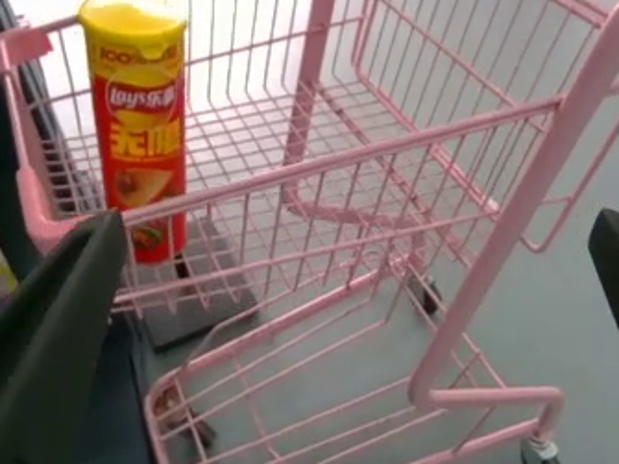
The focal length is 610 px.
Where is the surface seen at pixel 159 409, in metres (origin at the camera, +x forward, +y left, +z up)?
(0.993, 0.247, -0.293)

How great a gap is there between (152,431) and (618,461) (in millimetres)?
783

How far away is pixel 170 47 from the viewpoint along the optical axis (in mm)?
407

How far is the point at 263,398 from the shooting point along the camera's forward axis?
1103mm

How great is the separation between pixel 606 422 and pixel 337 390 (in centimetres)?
48.7

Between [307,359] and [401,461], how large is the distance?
0.828 ft

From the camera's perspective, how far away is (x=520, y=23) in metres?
2.144

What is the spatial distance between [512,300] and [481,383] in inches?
9.45

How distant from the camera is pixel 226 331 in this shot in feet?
3.894

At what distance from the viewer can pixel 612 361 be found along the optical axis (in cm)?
117.5

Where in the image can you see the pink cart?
(533, 159)

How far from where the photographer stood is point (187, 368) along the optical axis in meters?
1.048

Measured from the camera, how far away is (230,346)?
1113 mm

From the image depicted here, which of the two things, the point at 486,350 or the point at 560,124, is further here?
the point at 486,350

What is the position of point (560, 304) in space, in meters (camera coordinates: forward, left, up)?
(1.262, -0.520, -0.152)

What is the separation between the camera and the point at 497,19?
2165mm

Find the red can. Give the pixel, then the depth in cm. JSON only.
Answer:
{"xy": [143, 122], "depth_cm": 43.6}
